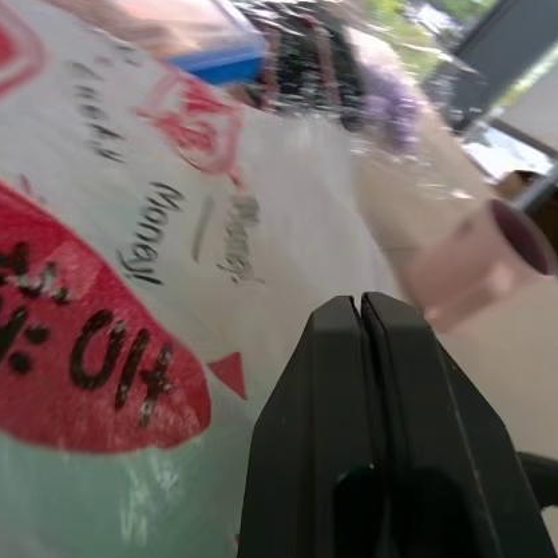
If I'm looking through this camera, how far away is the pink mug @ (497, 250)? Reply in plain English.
Along the camera's viewing axis, the pink mug @ (497, 250) is 36.9 centimeters out.
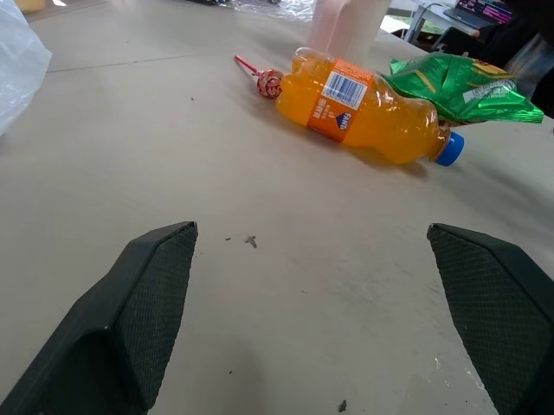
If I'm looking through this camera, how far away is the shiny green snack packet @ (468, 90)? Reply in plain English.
Along the camera's viewing axis, the shiny green snack packet @ (468, 90) is 26.8 centimeters out.
